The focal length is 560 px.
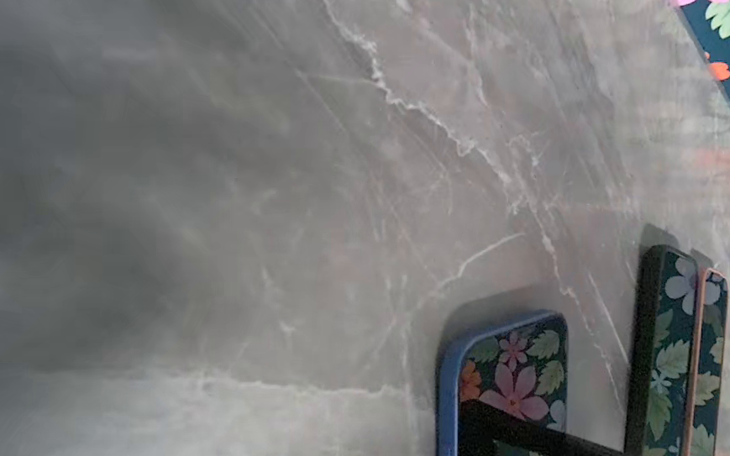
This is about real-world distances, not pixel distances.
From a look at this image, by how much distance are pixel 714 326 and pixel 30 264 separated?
0.405 meters

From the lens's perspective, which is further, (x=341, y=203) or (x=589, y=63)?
(x=589, y=63)

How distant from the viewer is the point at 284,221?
13.7cm

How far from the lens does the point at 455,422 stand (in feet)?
0.571

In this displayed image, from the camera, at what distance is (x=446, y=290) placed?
0.179 meters

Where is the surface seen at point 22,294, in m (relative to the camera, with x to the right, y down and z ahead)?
(-0.054, 0.010, 0.105)

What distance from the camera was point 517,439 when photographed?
190 millimetres

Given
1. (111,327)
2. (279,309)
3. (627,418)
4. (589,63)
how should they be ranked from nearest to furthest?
(111,327), (279,309), (589,63), (627,418)

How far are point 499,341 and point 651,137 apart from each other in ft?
0.606

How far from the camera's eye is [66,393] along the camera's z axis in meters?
0.110

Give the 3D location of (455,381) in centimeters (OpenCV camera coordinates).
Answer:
(2.9, 4.5, 17.5)

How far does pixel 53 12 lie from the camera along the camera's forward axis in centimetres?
10.6

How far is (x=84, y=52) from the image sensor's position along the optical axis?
110 mm

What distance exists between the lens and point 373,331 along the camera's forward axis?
158 millimetres

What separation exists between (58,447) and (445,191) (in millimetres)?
114

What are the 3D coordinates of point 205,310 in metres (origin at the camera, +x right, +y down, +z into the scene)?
(-0.031, 0.016, 0.126)

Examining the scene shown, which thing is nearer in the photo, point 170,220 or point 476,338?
point 170,220

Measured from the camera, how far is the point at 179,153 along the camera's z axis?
121 mm

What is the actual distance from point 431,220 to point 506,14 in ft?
0.266

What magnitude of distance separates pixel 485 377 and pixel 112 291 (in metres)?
0.117

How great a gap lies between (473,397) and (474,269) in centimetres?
4.0

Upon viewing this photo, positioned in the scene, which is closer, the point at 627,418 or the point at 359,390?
the point at 359,390

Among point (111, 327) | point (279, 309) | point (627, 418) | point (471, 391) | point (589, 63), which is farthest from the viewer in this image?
point (627, 418)
